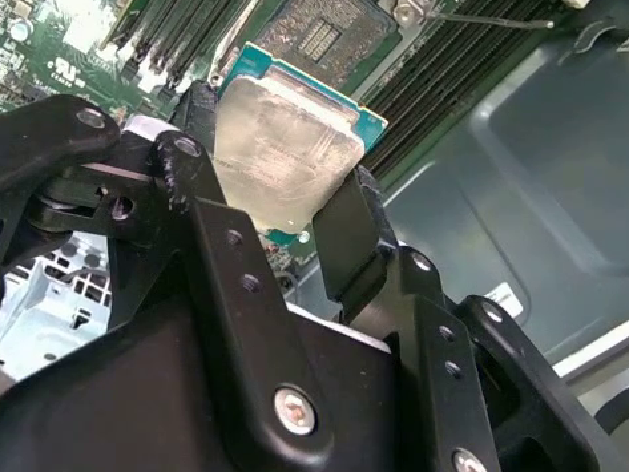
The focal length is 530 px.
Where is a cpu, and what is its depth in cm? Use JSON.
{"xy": [286, 150], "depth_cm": 14.5}
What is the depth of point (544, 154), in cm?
23.0
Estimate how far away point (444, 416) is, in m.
0.074
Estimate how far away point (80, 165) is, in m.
0.099
